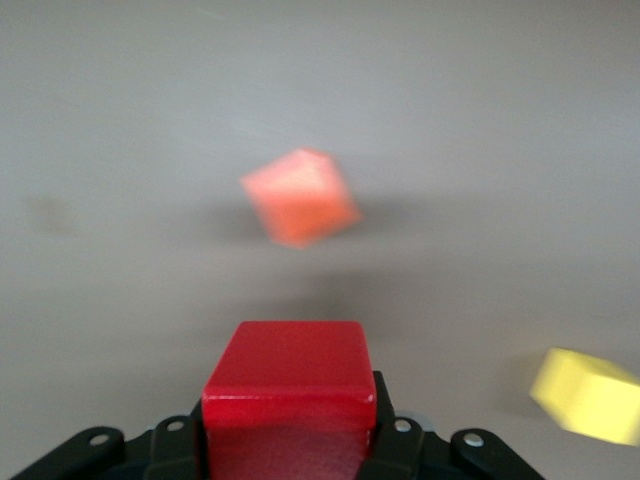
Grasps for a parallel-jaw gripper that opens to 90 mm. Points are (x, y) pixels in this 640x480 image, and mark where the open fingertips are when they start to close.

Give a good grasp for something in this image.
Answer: [[261, 219], [342, 174]]

